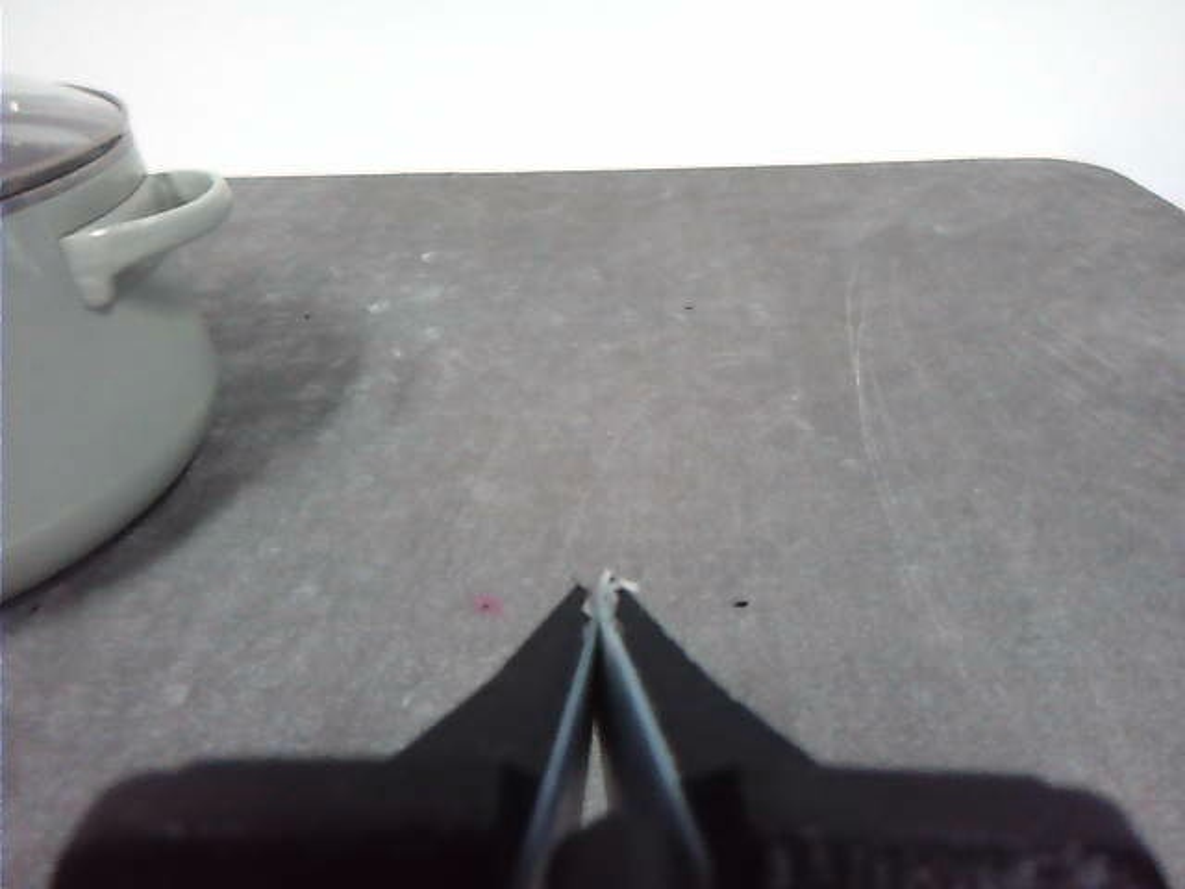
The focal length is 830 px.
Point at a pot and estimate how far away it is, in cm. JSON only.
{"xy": [91, 354], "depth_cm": 27.9}
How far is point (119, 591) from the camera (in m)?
0.300
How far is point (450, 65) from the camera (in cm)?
67.1
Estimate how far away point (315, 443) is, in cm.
37.7
